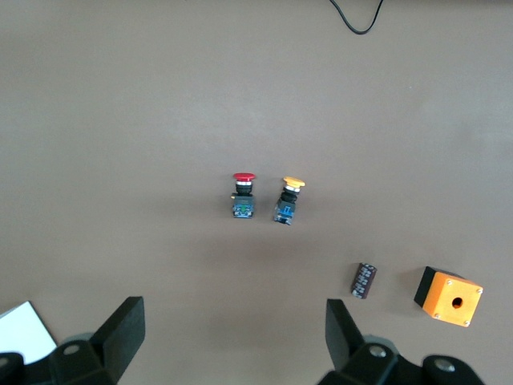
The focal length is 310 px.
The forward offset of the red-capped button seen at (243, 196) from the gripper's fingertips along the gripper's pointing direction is 383 millimetres.
